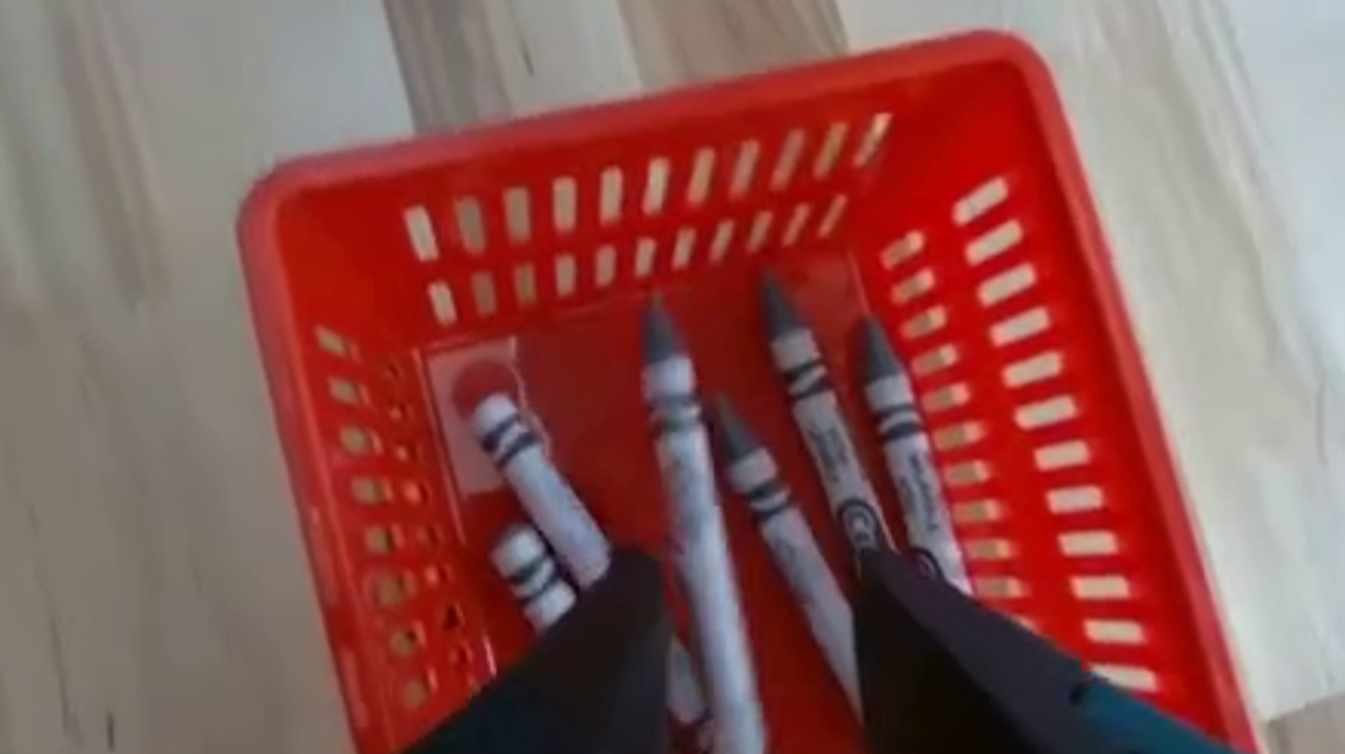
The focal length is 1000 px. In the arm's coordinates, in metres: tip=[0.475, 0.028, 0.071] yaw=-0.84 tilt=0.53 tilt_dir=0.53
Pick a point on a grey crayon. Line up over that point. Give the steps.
Grey crayon: at (758, 482)
Where the gripper would land: (702, 589)
Error right in the picture ≈ 0.010 m
Error up in the picture ≈ 0.019 m
Picture right, in the arm's axes = (cos(yaw), sin(yaw)) = (cos(-0.84), sin(-0.84)) = (0.667, -0.745)
Picture up, in the arm's axes = (-sin(yaw), cos(yaw)) = (0.745, 0.667)
Move = error right · picture right + error up · picture up = 0.010 · (0.667, -0.745) + 0.019 · (0.745, 0.667) = (0.021, 0.005) m
New position = tip + move = (0.475, 0.028) + (0.021, 0.005) = (0.496, 0.033) m
Length of the move = √(0.021² + 0.005²) = 0.022 m
Lined up already (within 0.02 m)? 0.022 ≥ 0.02, so no
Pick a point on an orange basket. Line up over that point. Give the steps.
Orange basket: at (865, 176)
Where the gripper would land: (702, 589)
Error right in the picture ≈ 0.025 m
Error up in the picture ≈ 0.068 m
Picture right, in the arm's axes = (cos(yaw), sin(yaw)) = (cos(-0.84), sin(-0.84)) = (0.667, -0.745)
Picture up, in the arm's axes = (-sin(yaw), cos(yaw)) = (0.745, 0.667)
Move = error right · picture right + error up · picture up = 0.025 · (0.667, -0.745) + 0.068 · (0.745, 0.667) = (0.067, 0.027) m
New position = tip + move = (0.475, 0.028) + (0.067, 0.027) = (0.542, 0.055) m
Length of the move = √(0.067² + 0.027²) = 0.072 m
Lined up already (within 0.02 m)? 0.072 ≥ 0.02, so no
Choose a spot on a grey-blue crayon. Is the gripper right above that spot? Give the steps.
Grey-blue crayon: at (886, 384)
Where the gripper would land: (702, 589)
Error right in the picture ≈ 0.034 m
Error up in the picture ≈ 0.038 m
Picture right, in the arm's axes = (cos(yaw), sin(yaw)) = (cos(-0.84), sin(-0.84)) = (0.667, -0.745)
Picture up, in the arm's axes = (-sin(yaw), cos(yaw)) = (0.745, 0.667)
Move = error right · picture right + error up · picture up = 0.034 · (0.667, -0.745) + 0.038 · (0.745, 0.667) = (0.051, 0.000) m
New position = tip + move = (0.475, 0.028) + (0.051, 0.000) = (0.526, 0.028) m
Length of the move = √(0.051² + 0.000²) = 0.051 m
Lined up (within 0.02 m)? 0.051 ≥ 0.02, so no
